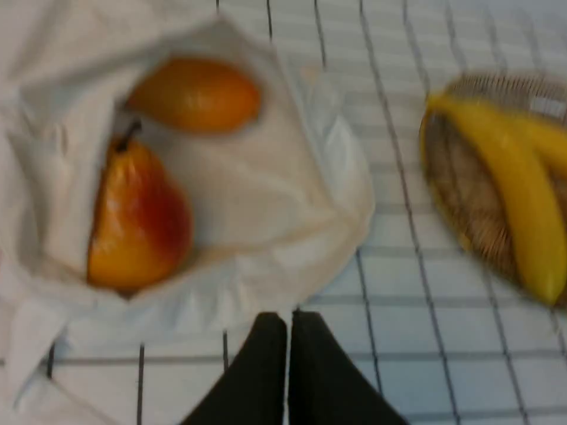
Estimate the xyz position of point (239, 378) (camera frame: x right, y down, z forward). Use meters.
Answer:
(-0.007, 0.027, 0.086)

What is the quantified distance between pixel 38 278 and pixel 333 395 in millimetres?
173

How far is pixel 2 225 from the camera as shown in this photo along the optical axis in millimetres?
218

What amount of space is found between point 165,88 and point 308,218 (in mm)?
112

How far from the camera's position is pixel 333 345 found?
0.10 m

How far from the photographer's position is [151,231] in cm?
24.1

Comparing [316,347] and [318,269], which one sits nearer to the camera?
[316,347]

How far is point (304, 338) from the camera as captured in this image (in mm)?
100

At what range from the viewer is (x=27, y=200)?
8.75 inches

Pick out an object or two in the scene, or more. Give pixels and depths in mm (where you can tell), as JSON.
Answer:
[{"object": "pear", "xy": [137, 215], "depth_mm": 237}, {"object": "orange fruit", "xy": [197, 95]}]

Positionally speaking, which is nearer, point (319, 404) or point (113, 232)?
point (319, 404)

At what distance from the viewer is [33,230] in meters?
0.23

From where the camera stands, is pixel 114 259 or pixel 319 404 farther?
pixel 114 259

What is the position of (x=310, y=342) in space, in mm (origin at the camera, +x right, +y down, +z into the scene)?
(5, 24, 98)

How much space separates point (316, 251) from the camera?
0.31 meters

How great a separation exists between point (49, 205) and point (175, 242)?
0.186ft

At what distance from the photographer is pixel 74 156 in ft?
0.75

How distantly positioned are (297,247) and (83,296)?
0.12 m
